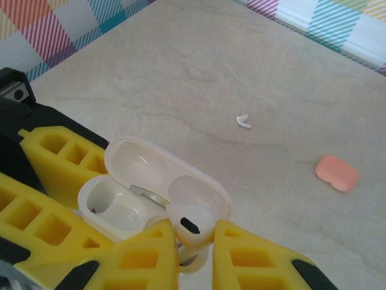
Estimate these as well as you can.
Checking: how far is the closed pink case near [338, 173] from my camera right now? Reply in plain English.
Relative to the camera, the closed pink case near [338, 173] sits at a depth of 37.3 centimetres.

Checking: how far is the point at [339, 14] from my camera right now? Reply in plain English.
Relative to the camera, the point at [339, 14] sits at a depth of 47.7 centimetres.

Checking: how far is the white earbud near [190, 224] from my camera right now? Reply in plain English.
Relative to the camera, the white earbud near [190, 224] sits at a depth of 8.4 centimetres.

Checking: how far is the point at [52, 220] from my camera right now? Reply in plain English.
Relative to the camera, the point at [52, 220] sits at a depth of 9.5 centimetres.

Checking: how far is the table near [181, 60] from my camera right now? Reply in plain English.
Relative to the camera, the table near [181, 60] sits at a depth of 54.0 centimetres.

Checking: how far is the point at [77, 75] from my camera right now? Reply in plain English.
Relative to the camera, the point at [77, 75] sits at a depth of 54.8 centimetres.

